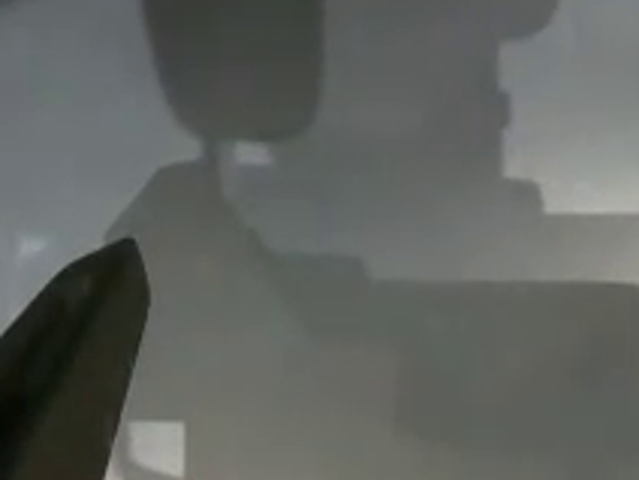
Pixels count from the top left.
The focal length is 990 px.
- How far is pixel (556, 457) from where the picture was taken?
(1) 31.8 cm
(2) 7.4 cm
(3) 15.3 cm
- 3
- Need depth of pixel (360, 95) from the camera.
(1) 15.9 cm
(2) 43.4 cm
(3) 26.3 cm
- 1
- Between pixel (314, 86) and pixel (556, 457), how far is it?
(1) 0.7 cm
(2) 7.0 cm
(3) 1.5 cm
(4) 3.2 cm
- 2
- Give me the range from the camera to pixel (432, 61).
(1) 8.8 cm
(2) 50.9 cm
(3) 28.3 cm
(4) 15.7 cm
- 4
